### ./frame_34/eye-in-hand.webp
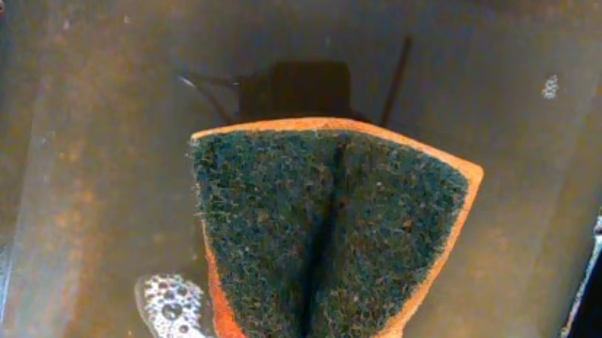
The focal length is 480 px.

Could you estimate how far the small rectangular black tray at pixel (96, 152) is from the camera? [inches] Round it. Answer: approximately 5 in
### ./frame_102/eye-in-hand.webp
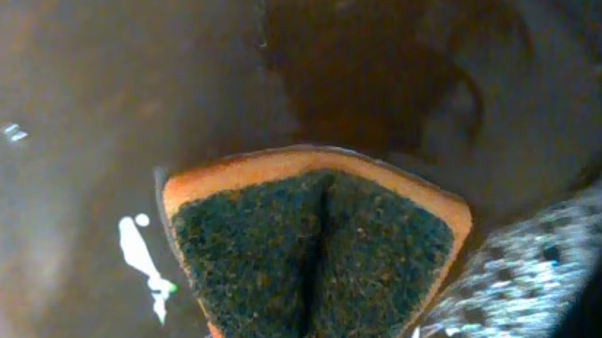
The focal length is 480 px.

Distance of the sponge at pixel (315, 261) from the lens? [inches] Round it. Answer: approximately 3 in
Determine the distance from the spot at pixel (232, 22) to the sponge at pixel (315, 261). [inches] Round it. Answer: approximately 2 in
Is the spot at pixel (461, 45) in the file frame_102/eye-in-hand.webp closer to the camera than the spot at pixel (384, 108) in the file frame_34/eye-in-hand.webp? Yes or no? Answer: yes
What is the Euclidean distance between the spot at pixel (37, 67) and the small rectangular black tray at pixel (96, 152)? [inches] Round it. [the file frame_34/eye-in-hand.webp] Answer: approximately 1 in
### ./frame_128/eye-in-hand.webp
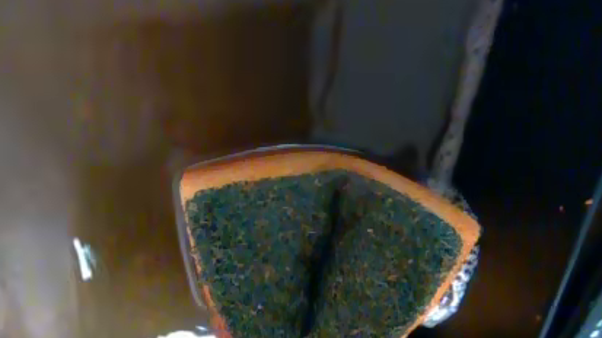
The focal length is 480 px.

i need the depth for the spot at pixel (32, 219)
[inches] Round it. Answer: approximately 4 in
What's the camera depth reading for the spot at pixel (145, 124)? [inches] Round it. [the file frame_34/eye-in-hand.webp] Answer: approximately 5 in
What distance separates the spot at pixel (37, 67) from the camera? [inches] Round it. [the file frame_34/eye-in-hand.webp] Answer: approximately 5 in
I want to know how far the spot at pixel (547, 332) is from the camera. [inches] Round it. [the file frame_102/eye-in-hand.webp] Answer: approximately 4 in
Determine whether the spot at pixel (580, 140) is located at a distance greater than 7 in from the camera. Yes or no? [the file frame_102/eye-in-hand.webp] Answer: no
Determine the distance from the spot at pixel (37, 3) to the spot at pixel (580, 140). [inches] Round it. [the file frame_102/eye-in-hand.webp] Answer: approximately 4 in
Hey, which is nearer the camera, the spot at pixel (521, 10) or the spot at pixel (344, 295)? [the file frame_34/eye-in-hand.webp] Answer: the spot at pixel (344, 295)
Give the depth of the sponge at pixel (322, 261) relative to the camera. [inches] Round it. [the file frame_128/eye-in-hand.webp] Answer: approximately 3 in
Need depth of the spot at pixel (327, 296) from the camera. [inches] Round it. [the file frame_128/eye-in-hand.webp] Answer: approximately 3 in
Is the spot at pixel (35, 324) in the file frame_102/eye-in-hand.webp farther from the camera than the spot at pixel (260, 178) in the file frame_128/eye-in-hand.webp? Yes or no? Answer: yes
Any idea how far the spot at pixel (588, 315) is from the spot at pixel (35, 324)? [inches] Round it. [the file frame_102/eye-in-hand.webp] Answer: approximately 5 in
